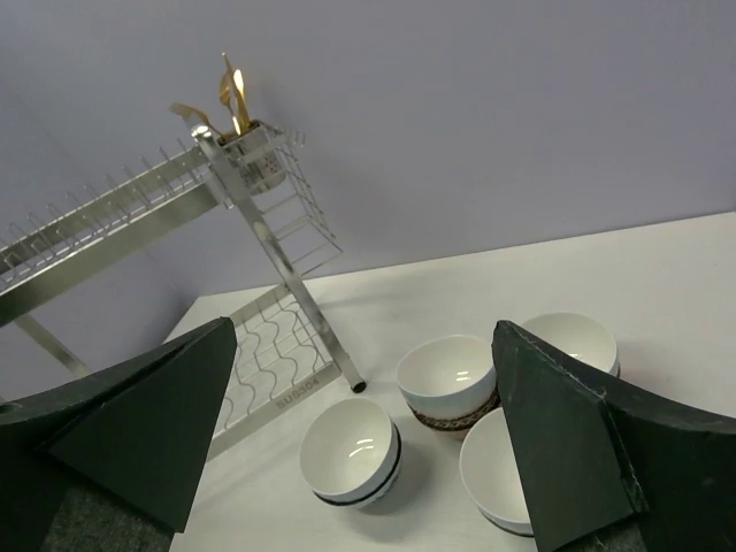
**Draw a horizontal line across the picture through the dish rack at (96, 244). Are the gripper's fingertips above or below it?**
The gripper's fingertips appear below the dish rack at (96, 244) in the picture.

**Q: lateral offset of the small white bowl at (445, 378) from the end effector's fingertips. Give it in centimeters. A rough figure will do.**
Should be 9 centimeters right.

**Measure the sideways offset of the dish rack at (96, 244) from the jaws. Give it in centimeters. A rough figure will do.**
29 centimeters left, more or less.

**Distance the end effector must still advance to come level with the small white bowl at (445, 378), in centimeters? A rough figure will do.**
Still 18 centimeters.

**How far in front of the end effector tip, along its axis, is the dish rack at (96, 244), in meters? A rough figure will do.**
About 0.24 meters.

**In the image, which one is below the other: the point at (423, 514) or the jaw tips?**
In the image, the point at (423, 514) is below the jaw tips.

